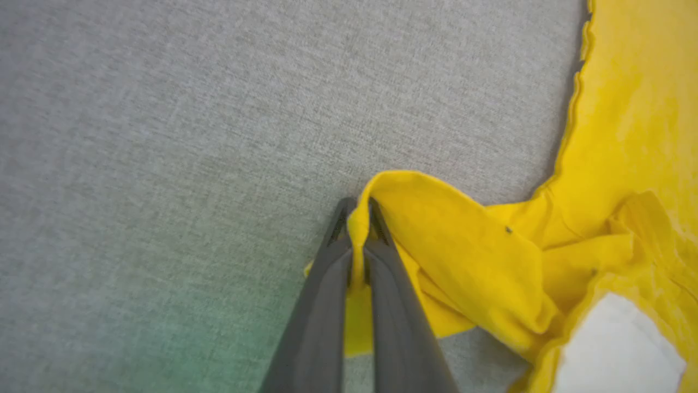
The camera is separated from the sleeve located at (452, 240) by 0.090 meters.
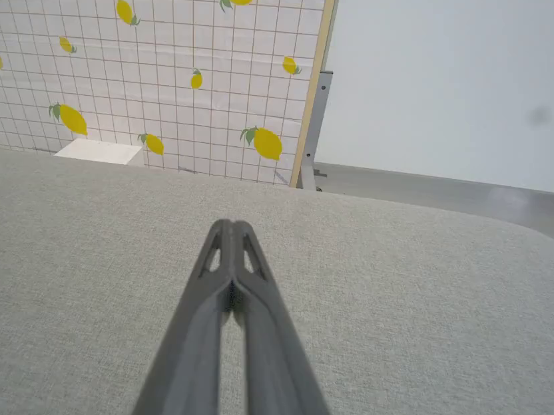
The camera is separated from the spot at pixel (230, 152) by 0.951 meters.
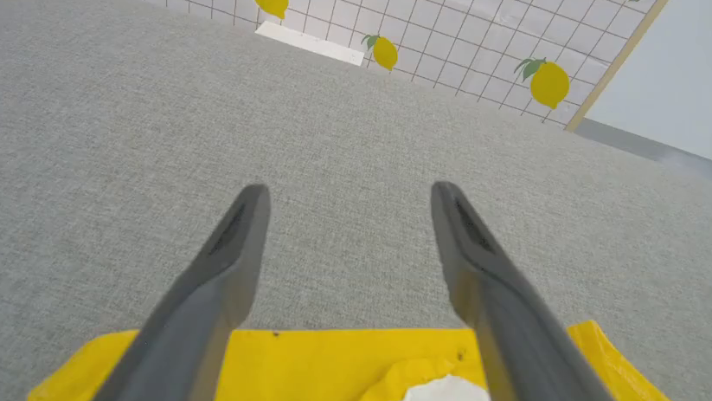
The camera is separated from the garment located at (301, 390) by 0.150 meters.
